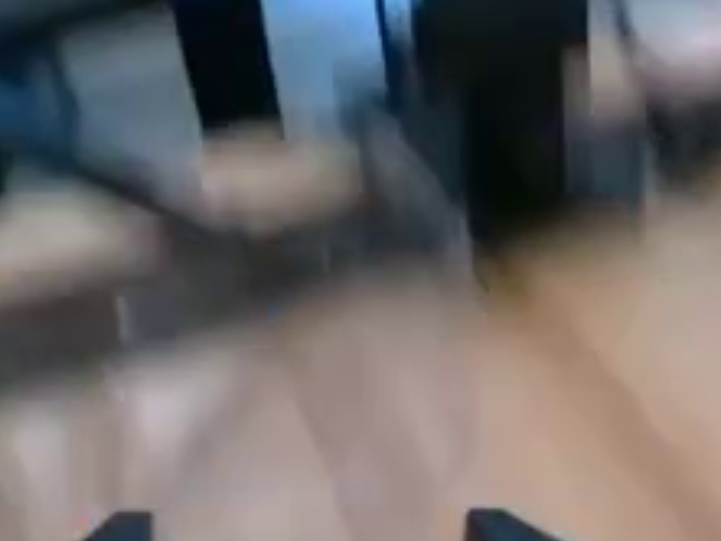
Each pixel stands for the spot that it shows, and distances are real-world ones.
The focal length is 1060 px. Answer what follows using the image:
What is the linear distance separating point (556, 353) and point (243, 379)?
0.506 feet

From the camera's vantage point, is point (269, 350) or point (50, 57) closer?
point (269, 350)

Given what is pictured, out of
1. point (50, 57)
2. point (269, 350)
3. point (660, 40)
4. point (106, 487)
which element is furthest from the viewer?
point (50, 57)

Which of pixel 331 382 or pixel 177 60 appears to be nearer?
pixel 331 382

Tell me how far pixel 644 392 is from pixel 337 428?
0.458 feet

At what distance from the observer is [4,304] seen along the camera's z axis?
611 mm

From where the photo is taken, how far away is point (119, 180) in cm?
51.9

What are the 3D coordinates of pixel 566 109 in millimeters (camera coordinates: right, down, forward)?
(106, -84, 592)

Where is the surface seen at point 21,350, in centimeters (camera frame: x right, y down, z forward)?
(-19.1, 4.5, 57.6)

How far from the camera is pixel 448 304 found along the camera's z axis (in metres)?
0.56

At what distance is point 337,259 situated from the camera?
59.7cm

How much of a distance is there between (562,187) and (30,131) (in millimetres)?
285

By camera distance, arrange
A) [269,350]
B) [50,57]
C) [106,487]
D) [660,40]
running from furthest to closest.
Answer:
[50,57], [660,40], [269,350], [106,487]

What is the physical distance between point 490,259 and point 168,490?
22.0 cm

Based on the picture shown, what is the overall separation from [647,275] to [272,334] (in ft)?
0.64

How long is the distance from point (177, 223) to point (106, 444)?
11.9cm

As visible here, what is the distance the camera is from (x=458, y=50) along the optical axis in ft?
1.81

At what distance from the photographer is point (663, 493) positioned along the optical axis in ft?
1.47

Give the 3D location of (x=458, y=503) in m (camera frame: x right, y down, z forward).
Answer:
(0.041, 0.100, 0.456)

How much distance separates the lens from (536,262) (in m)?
0.58

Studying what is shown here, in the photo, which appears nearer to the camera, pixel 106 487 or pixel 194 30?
pixel 106 487

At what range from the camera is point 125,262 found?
2.042ft

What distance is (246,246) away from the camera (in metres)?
0.57
